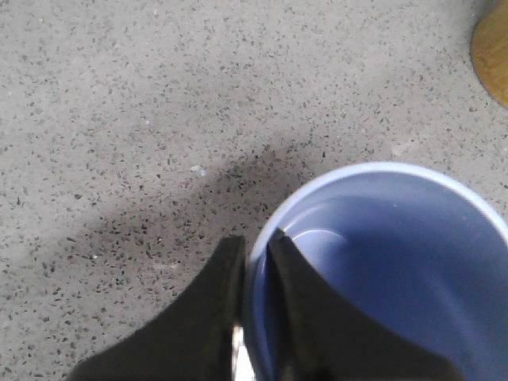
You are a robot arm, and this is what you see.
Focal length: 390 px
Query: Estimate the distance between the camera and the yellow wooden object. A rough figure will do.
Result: Around 23 cm
